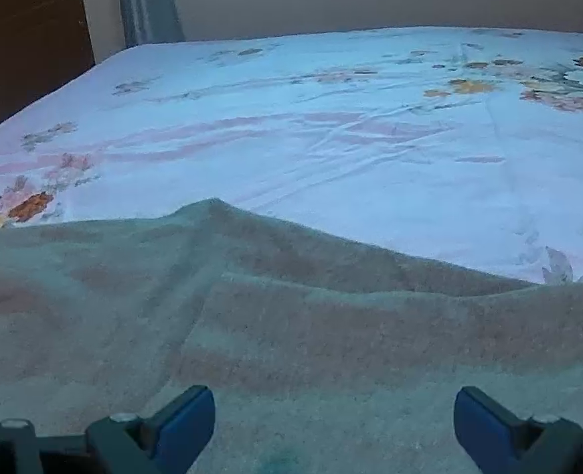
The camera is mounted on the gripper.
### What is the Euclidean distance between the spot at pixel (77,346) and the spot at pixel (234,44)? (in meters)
1.118

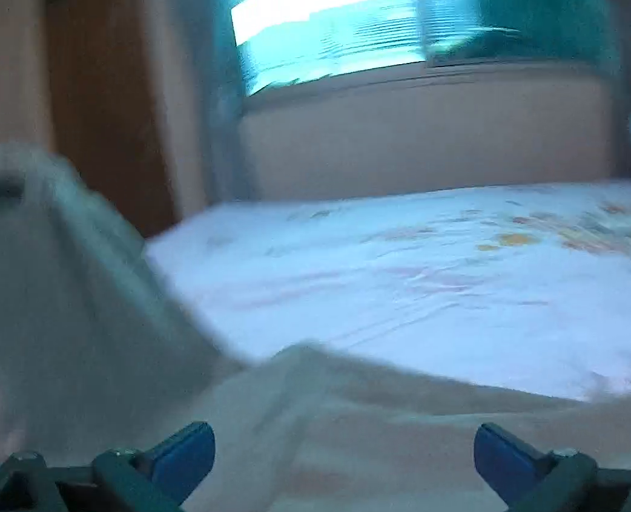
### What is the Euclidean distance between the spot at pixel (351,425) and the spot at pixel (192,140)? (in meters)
1.950

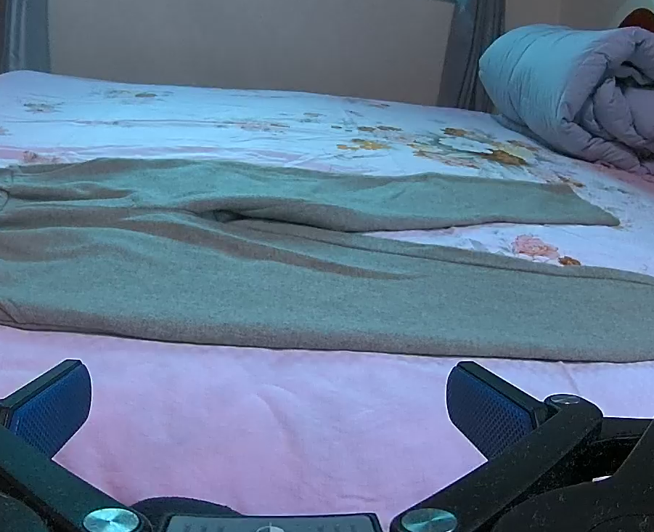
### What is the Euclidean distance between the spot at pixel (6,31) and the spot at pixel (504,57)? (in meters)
1.637

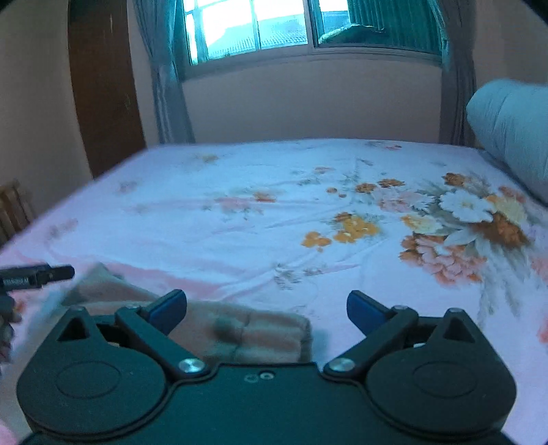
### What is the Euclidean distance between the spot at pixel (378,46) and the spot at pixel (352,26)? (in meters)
0.251

